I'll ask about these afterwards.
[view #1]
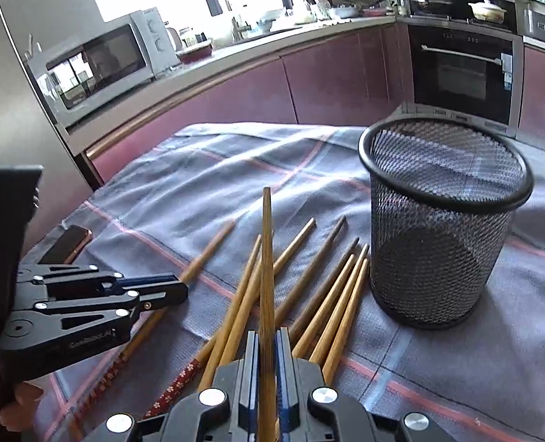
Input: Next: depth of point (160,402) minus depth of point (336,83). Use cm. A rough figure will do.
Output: -112
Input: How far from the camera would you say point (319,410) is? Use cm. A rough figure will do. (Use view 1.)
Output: 7
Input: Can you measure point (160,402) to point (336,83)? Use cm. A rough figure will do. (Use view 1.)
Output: 141
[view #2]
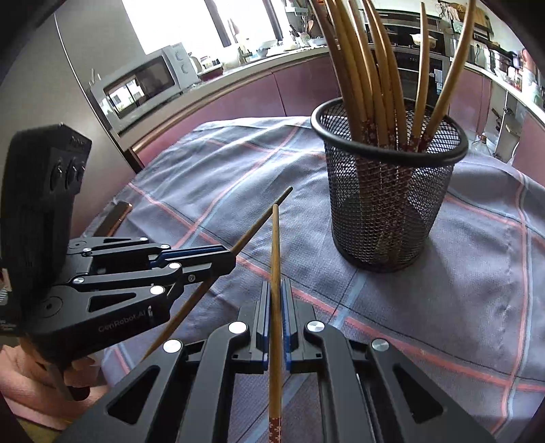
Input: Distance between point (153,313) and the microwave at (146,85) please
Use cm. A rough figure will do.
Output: 91
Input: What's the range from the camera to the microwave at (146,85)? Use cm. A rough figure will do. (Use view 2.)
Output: 55
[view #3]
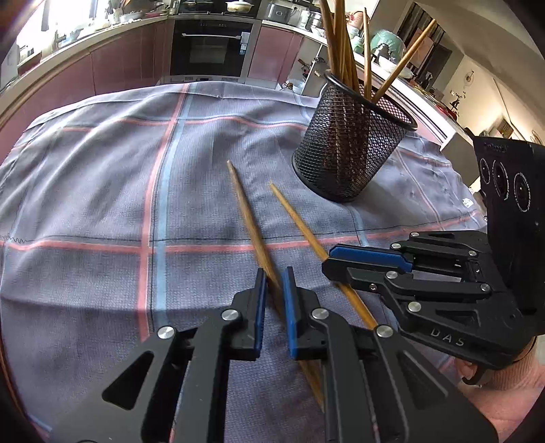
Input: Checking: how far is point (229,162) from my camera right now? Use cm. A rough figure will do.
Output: 18
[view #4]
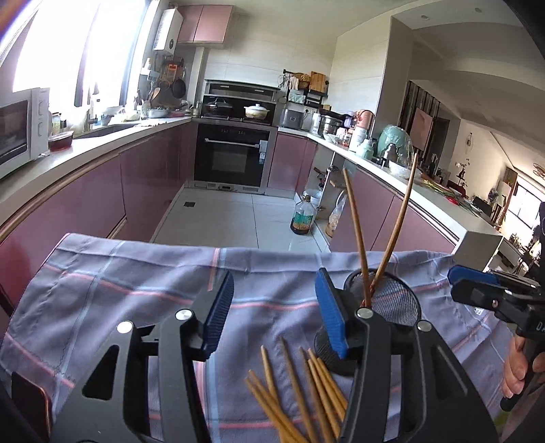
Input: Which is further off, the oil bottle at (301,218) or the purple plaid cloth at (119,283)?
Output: oil bottle
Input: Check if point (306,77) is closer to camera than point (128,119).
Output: no
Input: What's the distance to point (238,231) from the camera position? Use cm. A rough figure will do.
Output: 168
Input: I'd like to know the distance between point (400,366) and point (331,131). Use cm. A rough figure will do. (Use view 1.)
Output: 28
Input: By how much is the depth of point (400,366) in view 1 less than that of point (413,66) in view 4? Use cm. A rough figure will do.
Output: 178
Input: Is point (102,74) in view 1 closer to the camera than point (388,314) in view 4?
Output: no
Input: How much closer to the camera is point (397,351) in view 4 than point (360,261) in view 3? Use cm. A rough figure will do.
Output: 6
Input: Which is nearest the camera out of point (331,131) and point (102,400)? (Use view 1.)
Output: point (102,400)
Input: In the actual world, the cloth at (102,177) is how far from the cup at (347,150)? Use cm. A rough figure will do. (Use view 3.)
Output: 20
